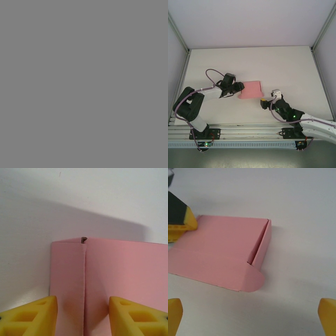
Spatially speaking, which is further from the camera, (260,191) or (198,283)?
(260,191)

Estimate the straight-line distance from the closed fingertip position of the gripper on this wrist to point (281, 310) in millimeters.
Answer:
104

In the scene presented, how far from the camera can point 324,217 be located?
27.1 centimetres

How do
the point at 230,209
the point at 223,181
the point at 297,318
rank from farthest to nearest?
the point at 223,181 → the point at 230,209 → the point at 297,318

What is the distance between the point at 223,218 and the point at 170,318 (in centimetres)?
19.8

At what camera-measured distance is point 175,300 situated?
0.09 metres

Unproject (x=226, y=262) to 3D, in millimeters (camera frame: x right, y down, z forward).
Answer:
(-34, 14, 186)

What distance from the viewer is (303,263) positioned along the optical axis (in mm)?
218

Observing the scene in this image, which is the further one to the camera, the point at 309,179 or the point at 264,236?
the point at 309,179

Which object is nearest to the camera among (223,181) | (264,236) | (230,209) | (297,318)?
(297,318)

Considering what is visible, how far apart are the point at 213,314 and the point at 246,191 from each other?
0.33 meters

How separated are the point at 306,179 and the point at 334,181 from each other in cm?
6.8

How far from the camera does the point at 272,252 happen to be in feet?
0.79

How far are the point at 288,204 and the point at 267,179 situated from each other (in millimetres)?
150

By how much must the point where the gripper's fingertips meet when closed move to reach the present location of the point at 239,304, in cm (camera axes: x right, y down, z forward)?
(-1.7, 3.9, 10.1)

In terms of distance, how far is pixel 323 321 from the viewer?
0.09m

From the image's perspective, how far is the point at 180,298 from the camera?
214 millimetres

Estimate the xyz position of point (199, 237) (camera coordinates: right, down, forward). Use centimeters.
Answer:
(-8.9, -2.4, 23.0)

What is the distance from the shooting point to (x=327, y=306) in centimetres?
8.5

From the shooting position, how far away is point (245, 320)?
17.9 centimetres

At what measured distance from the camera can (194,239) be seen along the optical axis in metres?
0.23

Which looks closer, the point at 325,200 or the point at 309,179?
the point at 325,200

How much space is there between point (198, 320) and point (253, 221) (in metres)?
0.17

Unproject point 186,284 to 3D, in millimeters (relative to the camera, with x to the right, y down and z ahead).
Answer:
(-111, 56, 229)

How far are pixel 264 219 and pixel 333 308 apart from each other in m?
0.17

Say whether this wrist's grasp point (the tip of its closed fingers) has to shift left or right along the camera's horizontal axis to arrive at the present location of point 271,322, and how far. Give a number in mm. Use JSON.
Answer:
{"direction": "right", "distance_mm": 25}

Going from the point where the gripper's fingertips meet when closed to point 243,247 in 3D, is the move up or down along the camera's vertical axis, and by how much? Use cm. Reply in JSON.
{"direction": "up", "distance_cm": 4.2}
